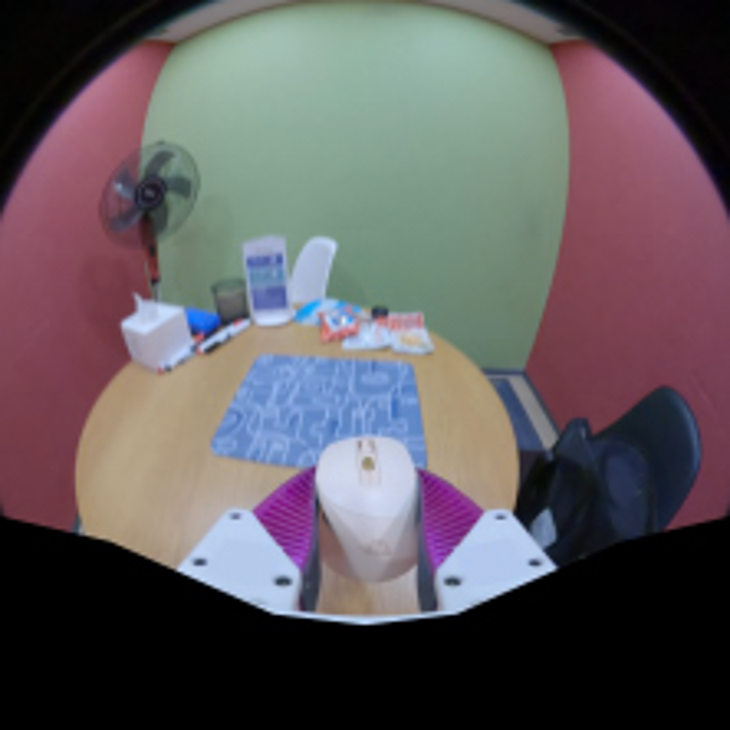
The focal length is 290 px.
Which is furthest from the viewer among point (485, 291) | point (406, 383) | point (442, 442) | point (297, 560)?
point (485, 291)

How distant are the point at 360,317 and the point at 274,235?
0.880m

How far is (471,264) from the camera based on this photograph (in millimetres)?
1348

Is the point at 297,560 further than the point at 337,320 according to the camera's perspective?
No

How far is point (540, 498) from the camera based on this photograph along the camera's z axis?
0.443 meters

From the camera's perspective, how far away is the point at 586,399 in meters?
1.093

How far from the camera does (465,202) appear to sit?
3.797 ft

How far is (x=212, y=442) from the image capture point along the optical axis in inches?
14.12

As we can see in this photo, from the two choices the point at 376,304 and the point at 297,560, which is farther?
the point at 376,304

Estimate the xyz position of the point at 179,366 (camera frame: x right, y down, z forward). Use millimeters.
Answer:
(-385, 4, 507)

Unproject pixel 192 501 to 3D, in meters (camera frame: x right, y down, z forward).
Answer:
(-0.215, 0.170, 0.280)

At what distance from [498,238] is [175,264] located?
5.714ft

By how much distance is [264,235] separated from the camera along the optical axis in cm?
124.8

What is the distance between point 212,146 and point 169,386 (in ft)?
4.145

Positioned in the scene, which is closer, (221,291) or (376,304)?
(221,291)

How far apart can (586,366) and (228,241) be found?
74.91 inches

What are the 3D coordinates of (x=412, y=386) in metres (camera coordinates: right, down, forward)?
(0.081, 0.036, 0.486)

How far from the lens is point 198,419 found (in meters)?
0.397

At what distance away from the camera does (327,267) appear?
3.202 feet

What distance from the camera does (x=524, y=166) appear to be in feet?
3.280

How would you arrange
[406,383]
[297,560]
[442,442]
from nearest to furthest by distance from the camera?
[297,560]
[442,442]
[406,383]

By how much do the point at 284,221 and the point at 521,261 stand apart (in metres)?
1.238

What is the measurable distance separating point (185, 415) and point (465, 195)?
138.7 cm
